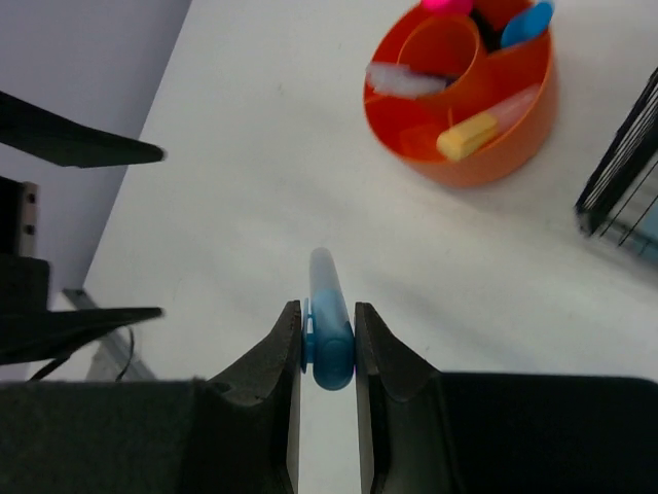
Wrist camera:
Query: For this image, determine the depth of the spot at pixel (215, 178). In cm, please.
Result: 59.5cm
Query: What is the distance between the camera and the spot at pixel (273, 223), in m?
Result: 0.518m
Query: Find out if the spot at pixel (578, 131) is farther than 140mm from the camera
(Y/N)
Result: Y
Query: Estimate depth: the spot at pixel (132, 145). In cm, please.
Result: 22.7cm
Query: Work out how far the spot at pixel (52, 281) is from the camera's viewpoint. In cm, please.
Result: 77.2cm
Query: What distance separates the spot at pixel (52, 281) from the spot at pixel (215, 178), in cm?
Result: 44.0cm
